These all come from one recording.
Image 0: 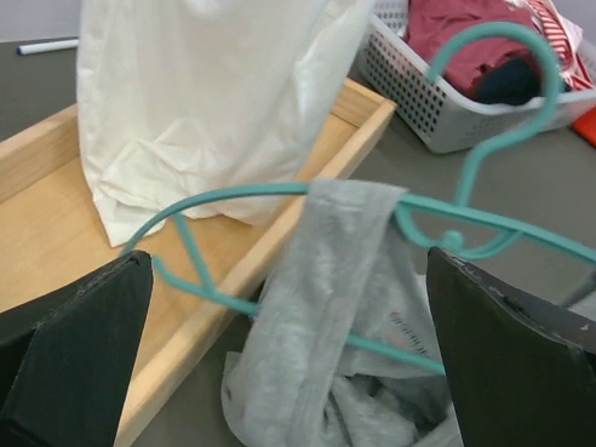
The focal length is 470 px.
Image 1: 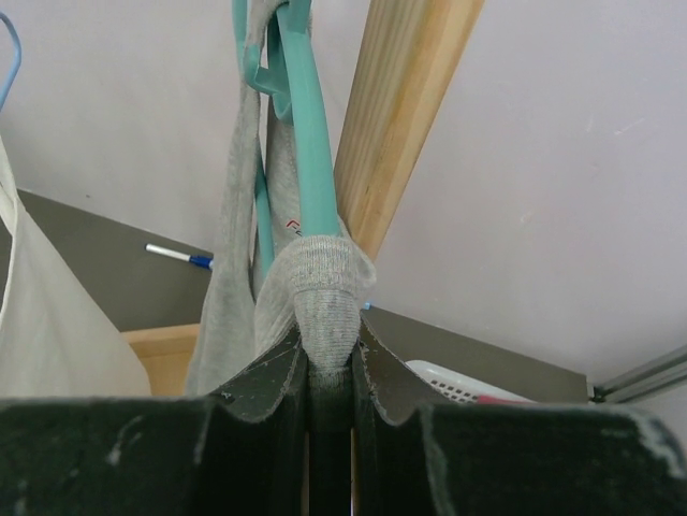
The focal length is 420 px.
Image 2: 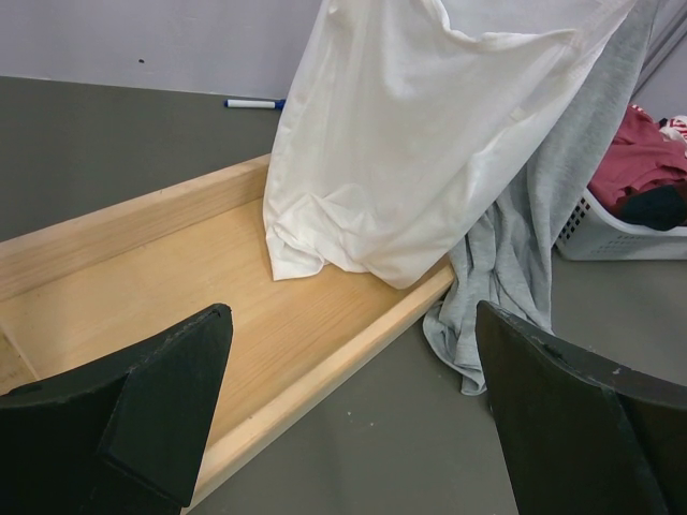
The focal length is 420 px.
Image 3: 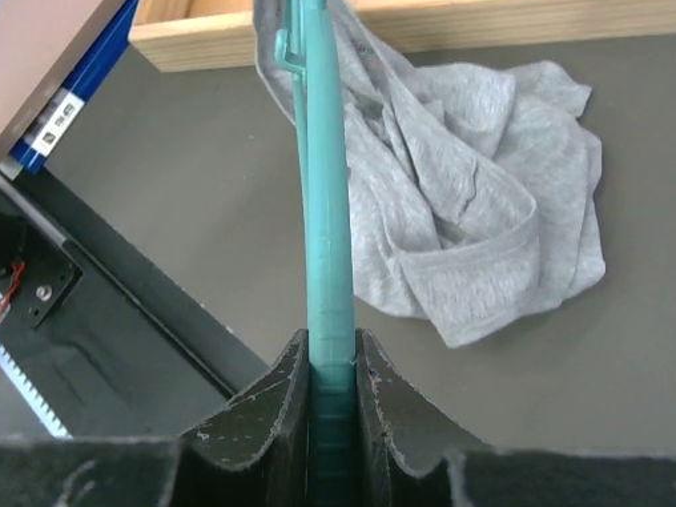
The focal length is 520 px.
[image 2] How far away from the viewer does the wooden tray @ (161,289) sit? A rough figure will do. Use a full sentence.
Looking through the camera, the wooden tray @ (161,289) is about 38 centimeters away.
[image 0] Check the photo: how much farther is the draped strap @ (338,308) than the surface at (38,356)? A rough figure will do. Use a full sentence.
The camera's distance to the draped strap @ (338,308) is greater than its distance to the surface at (38,356) by 17 centimeters.
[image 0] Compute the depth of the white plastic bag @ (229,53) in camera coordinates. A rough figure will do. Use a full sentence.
The distance between the lens and the white plastic bag @ (229,53) is 33 centimeters.
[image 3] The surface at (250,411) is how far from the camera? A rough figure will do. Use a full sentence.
From the lens, the surface at (250,411) is about 9 centimeters away.
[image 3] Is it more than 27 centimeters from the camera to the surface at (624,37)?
Yes.
